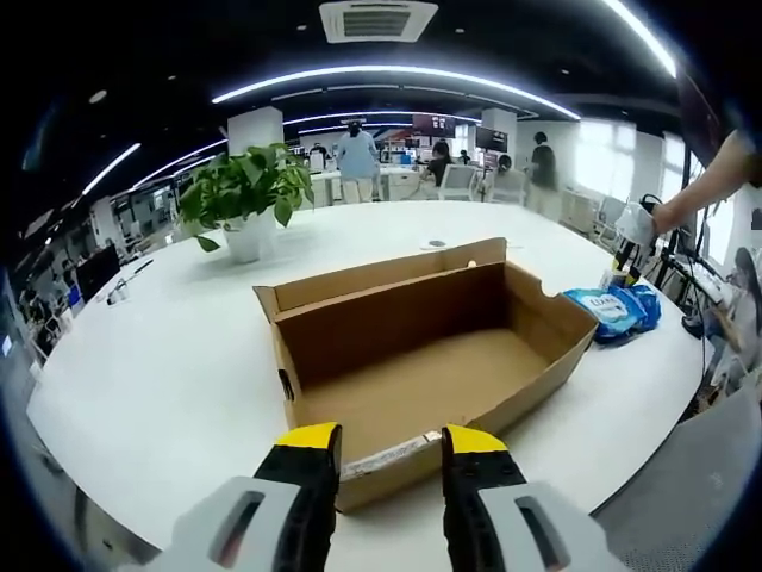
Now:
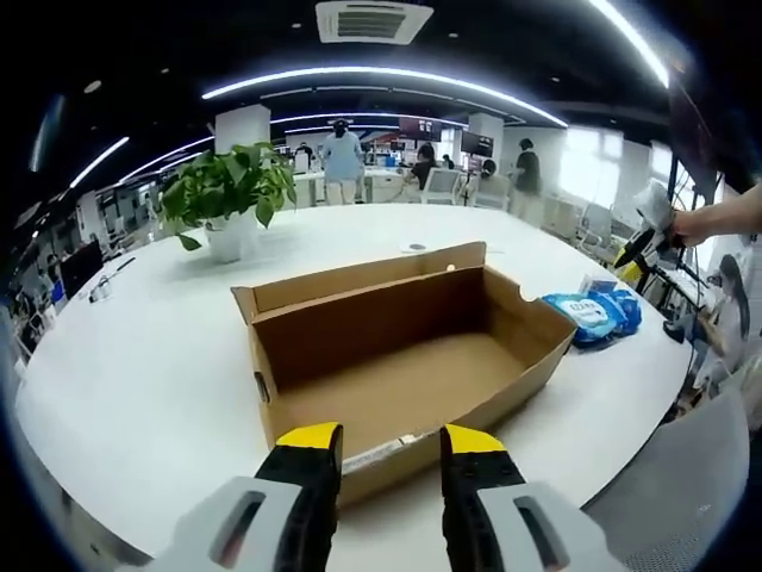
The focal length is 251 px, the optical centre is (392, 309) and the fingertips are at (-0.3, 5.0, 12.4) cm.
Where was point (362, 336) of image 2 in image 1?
[383, 334]
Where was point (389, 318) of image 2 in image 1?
[411, 315]
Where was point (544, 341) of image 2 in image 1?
[566, 337]
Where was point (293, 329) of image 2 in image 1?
[315, 327]
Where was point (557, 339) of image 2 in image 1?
[579, 334]
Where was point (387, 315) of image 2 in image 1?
[408, 312]
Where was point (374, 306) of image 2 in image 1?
[394, 304]
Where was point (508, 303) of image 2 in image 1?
[530, 298]
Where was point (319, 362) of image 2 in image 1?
[341, 360]
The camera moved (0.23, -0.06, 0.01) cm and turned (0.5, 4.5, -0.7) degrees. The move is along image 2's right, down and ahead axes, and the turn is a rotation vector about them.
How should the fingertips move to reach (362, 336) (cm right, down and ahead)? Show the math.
Same point in image 1: (383, 334)
Lens distortion: small
Corrected for the turn = (383, 334) rotated by (-0.5, -4.5, 0.7) degrees = (363, 336)
Parallax in x = 363 - 362 = 1 px, too small to triangulate
Depth by eye: about 27.6 cm
Right of the camera = (x - centre x) * depth / focal length = (362 - 392) * 27.6 / 251 = -3.3 cm
Down from the camera = (y - centre y) * depth / focal length = (336 - 309) * 27.6 / 251 = 3.0 cm
Offset = (right, down, depth) - fingertips = (-3.3, 3.0, 27.6) - (-0.3, 5.0, 12.4) = (-3.0, -2.0, 15.2) cm
Is that point where the fingertips would close? no
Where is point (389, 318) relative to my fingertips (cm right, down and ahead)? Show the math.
Same point in image 1: (411, 315)
Lens distortion: small
Corrected for the turn = (411, 315) rotated by (-0.5, -4.5, 0.7) degrees = (391, 317)
Parallax in x = 391 - 389 = 2 px, too small to triangulate
Depth by eye: about 28.3 cm
Right of the camera = (x - centre x) * depth / focal length = (389 - 392) * 28.3 / 251 = -0.3 cm
Down from the camera = (y - centre y) * depth / focal length = (318 - 309) * 28.3 / 251 = 1.0 cm
Offset = (right, down, depth) - fingertips = (-0.3, 1.0, 28.3) - (-0.3, 5.0, 12.4) = (0.0, -4.0, 15.9) cm
Is that point where the fingertips would close? no
